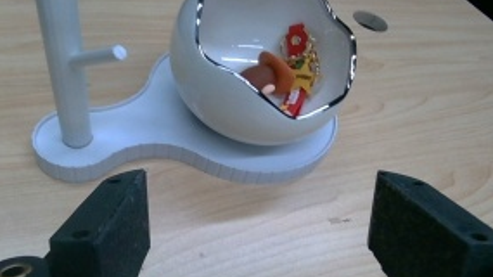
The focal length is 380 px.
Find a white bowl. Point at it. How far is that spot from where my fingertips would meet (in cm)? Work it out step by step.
Where the fingertips would meet: at (257, 200), depth ≈ 11.4 cm
White bowl: at (241, 9), depth ≈ 29.7 cm
Forward = object depth − fingertip depth = 29.7 − 11.4 = 18.3 cm
Right of the fingertips ≈ 0.3 cm
Down from the fingertips ≈ -13.9 cm
Total distance = √(forward² + right² + down²) = √(18.3² + 0.3² + (-13.9)²) = 23.0 cm
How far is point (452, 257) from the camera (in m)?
0.07
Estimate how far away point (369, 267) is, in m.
0.27
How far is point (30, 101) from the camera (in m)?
0.29
